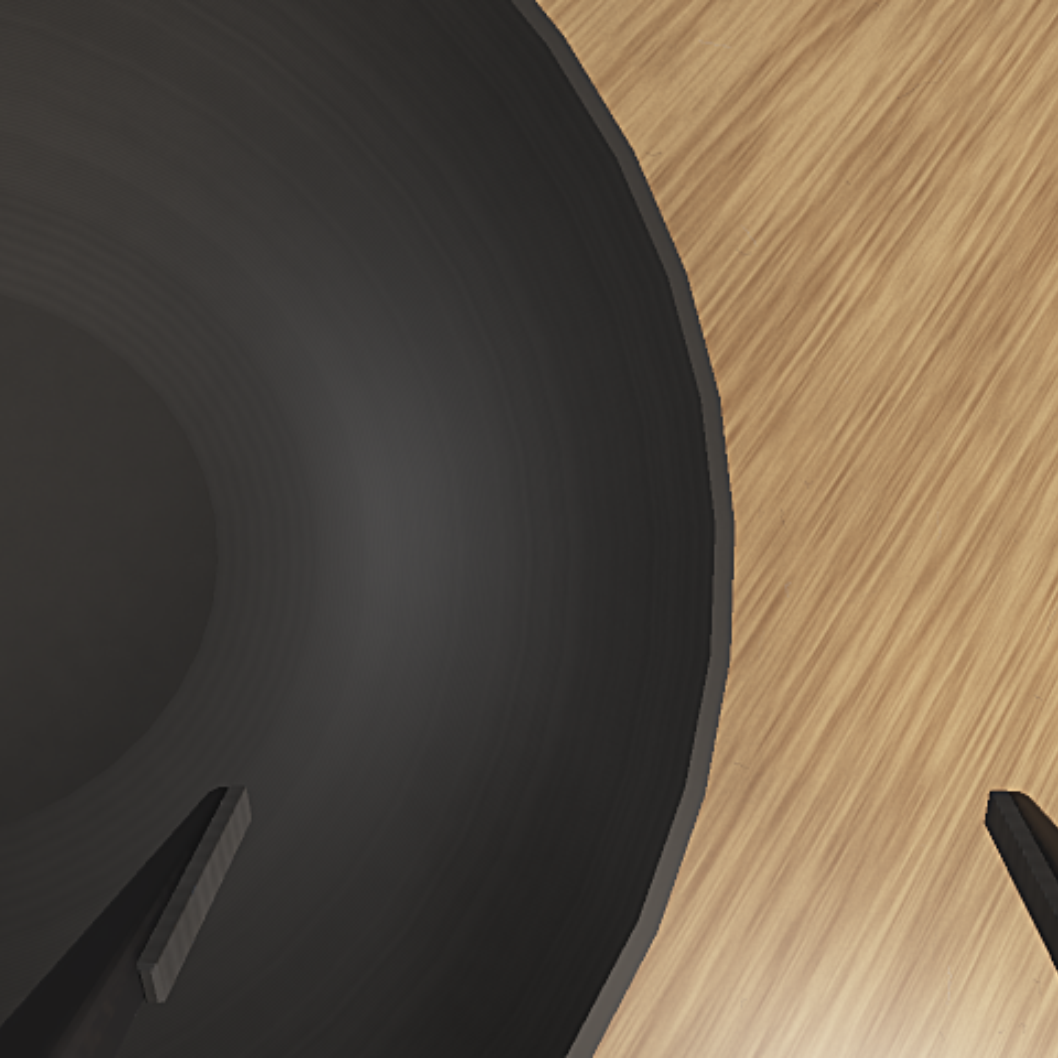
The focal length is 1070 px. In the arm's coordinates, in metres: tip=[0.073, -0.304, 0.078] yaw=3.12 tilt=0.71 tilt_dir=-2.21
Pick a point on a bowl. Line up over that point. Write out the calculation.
Bowl: at (276, 521)
Where the gripper would land, going straight down: (469, 771)
Gap right in the image ≈ -0.025 m
Gap up in the image ≈ 0.037 m
Image right, in the arm's axes = (cos(yaw), sin(yaw)) = (cos(3.12), sin(3.12)) = (-1.000, 0.022)
Image up, in the arm's axes = (-sin(yaw), cos(yaw)) = (-0.022, -1.000)
Move = gap right × image right + gap up × image up = -0.025 × (-1.000, 0.022) + 0.037 × (-0.022, -1.000) = (0.024, -0.038) m
Target = tip + move = (0.073, -0.304) + (0.024, -0.038) = (0.097, -0.342) m
Length of the move = √(0.024² + (-0.038)²) = 0.045 m
Lined up to begin with (within 0.02 m)? 0.045 ≥ 0.02, so no
